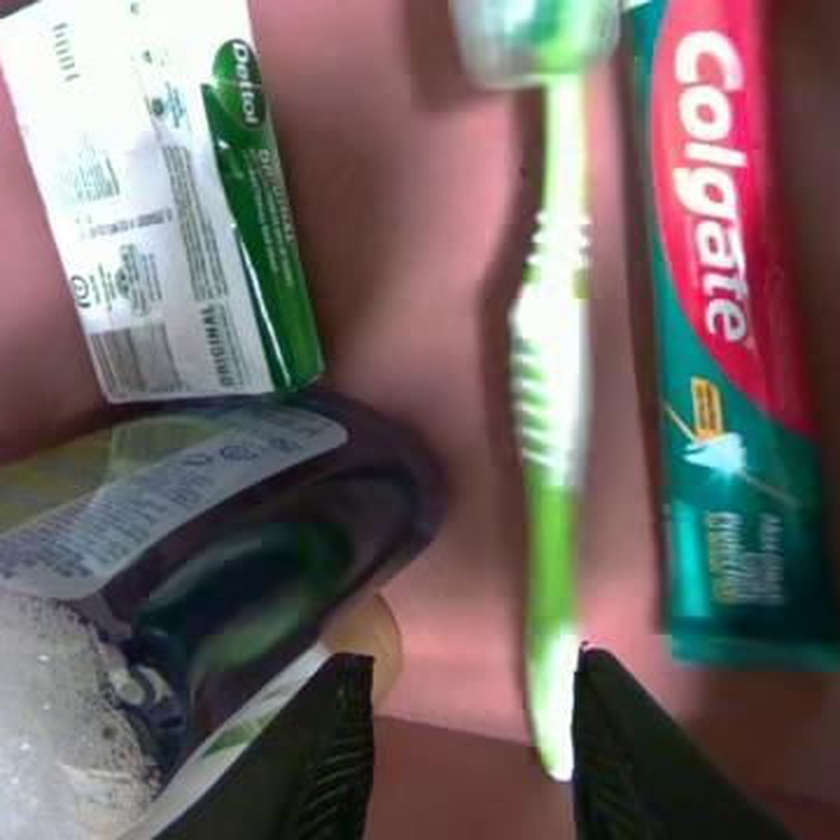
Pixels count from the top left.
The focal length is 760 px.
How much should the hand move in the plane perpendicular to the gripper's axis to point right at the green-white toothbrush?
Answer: I'd say 1.4 centimetres to the right and 7.3 centimetres up.
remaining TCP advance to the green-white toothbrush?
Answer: I'd say 7.4 centimetres.
